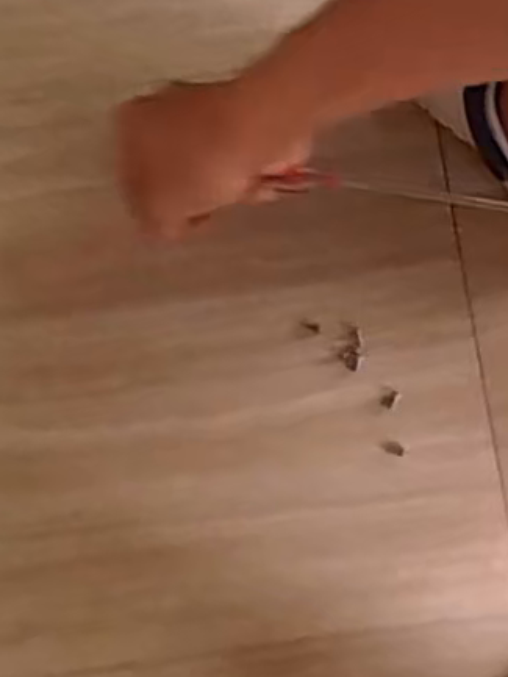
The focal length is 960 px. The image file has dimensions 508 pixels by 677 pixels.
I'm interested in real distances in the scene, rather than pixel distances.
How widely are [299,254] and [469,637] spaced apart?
27.1cm

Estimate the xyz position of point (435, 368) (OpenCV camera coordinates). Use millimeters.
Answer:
(123, 19, 647)

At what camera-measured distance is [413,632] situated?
615 millimetres

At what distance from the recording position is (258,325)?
66.6cm

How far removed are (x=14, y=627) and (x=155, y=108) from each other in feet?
1.188

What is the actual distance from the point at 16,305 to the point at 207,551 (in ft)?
0.715

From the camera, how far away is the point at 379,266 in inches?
26.08

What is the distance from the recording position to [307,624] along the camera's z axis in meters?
0.624

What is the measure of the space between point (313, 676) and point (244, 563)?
0.260 feet

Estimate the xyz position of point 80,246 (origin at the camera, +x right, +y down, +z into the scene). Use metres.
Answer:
(-0.125, -0.067, 0.691)

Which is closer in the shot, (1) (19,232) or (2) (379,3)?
(2) (379,3)

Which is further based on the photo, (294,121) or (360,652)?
(360,652)

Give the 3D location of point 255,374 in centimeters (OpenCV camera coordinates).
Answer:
(0.1, 2.4, 65.9)

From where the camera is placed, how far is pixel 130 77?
69.5cm

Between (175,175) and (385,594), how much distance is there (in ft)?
1.015

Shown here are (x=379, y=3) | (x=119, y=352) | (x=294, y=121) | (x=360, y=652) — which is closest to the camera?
(x=379, y=3)

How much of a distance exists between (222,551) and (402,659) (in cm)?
13.0

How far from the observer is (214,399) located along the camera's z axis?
65.7 centimetres

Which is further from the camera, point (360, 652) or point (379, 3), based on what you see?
point (360, 652)

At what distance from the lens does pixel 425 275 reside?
65.4 centimetres

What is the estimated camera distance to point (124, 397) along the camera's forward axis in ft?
2.188

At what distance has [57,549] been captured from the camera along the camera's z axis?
647 millimetres

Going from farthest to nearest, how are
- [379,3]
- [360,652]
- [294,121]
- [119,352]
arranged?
[119,352]
[360,652]
[294,121]
[379,3]
